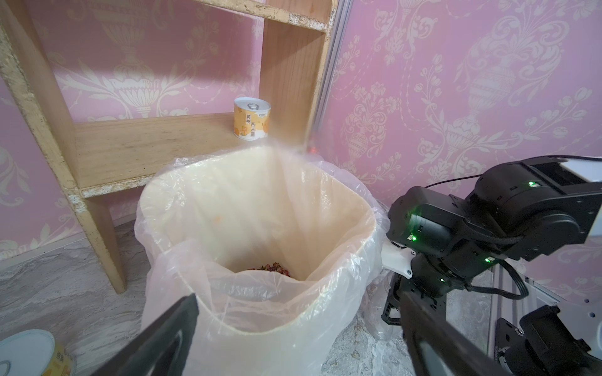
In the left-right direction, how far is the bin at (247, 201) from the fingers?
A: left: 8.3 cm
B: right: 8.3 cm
A

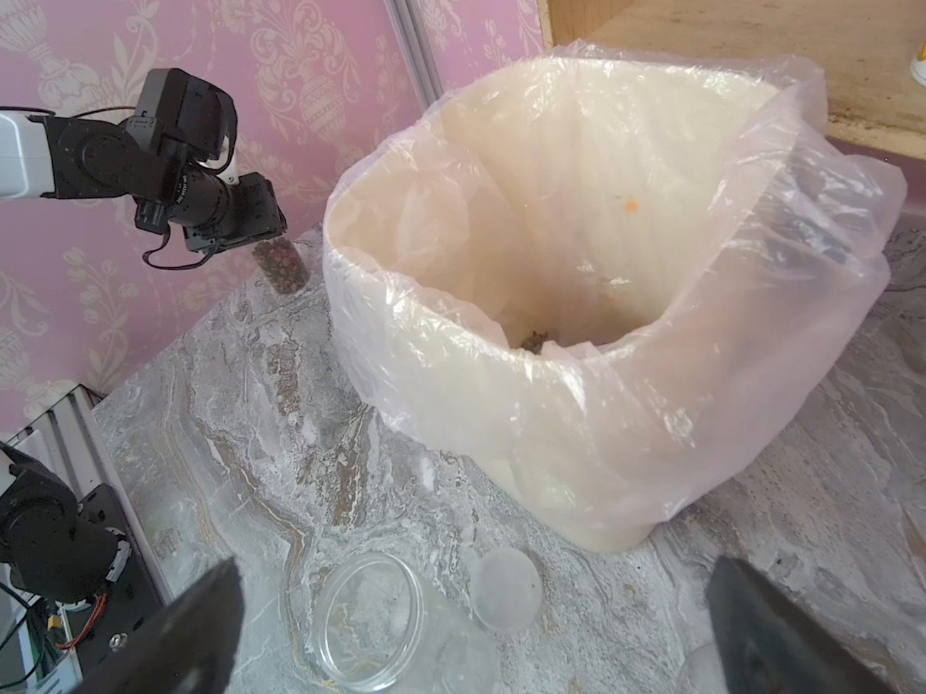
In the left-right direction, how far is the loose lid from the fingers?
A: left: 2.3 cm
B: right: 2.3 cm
B

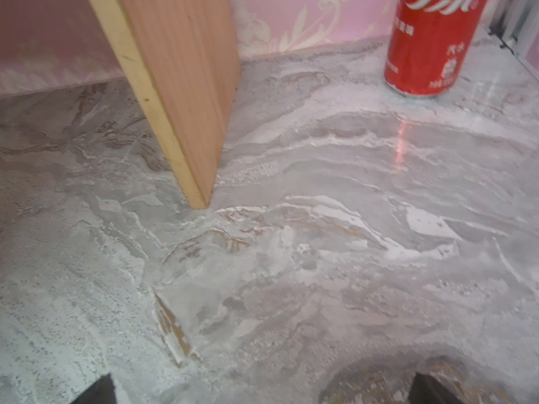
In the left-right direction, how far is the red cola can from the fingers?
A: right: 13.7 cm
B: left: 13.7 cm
A

